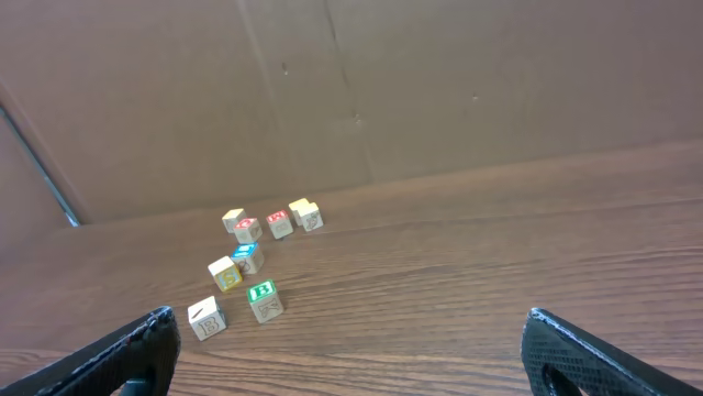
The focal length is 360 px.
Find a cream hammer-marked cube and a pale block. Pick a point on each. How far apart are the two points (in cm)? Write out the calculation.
Cream hammer-marked cube: pixel (247, 256), depth ≈ 47.5 cm
Pale block: pixel (279, 220), depth ≈ 54.8 cm
Gap across the image ≈ 5.2 cm
Depth gap = 54.8 - 47.5 = 7.3 cm
Straight-line distance = sqrt(gap across the image^2 + depth gap^2) = sqrt(5.2^2 + 7.3^2) = 9.0 cm
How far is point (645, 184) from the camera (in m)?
0.432
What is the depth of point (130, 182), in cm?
82.8
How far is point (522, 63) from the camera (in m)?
0.509
